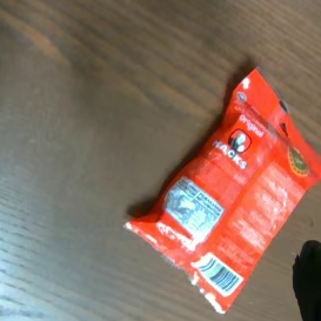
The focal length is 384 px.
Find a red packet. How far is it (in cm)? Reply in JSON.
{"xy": [227, 190], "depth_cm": 29.4}
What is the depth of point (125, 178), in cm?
30.8
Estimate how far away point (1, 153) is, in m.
0.286
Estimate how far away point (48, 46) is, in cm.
29.5
